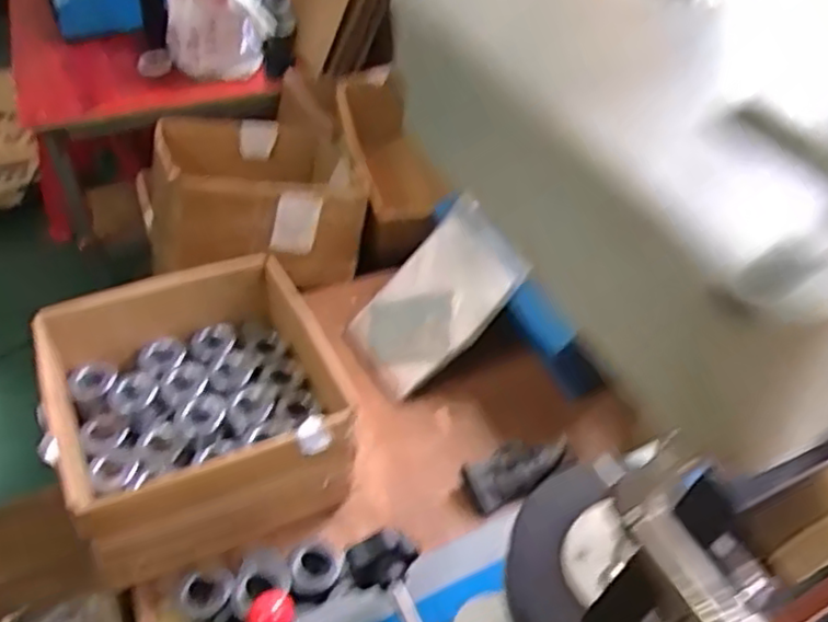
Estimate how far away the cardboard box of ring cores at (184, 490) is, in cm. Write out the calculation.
Edge pixels: (56, 467), (351, 385)
Physical size ≈ 39.3 cm
Size in the image = √((351 - 56)² + (467 - 385)²) = 306 px
Focal length ≈ 710 px
Depth = focal length · physical size / size in the image = 710 · 39.3 / 306 = 91.2 cm
